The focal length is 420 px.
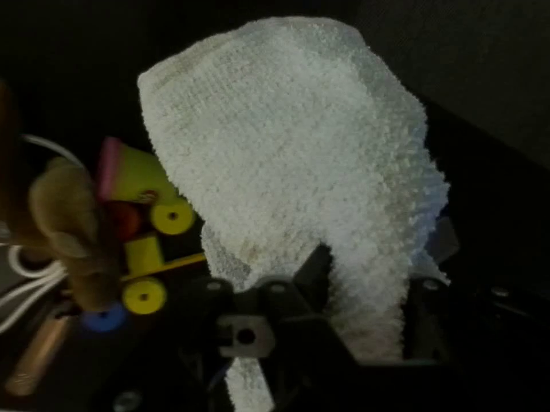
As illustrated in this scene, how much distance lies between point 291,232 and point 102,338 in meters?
0.31

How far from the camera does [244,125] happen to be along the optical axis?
170 mm

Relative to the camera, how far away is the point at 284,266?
0.15 metres

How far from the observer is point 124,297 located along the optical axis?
1.235 feet

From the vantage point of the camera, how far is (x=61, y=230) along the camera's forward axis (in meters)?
0.29

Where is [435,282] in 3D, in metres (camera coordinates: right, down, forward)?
(0.049, 0.023, 0.128)

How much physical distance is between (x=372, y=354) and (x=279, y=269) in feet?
0.14

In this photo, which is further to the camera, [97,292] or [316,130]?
[97,292]

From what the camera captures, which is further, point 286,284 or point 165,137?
point 165,137

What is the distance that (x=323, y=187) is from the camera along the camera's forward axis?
6.02 inches

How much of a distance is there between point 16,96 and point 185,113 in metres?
0.20

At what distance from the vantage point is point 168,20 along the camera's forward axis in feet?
1.02

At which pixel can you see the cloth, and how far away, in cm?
(289, 126), 16.6 cm

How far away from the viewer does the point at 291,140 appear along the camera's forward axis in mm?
163

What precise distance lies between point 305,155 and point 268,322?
7.0 cm

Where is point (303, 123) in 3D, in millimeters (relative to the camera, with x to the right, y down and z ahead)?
(11, -32, 164)

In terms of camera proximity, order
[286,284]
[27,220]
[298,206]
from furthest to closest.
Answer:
[27,220] → [298,206] → [286,284]

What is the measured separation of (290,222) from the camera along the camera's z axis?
15.6cm

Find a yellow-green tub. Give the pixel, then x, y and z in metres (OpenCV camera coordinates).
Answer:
(137, 174), at (-0.103, -0.023, 0.314)
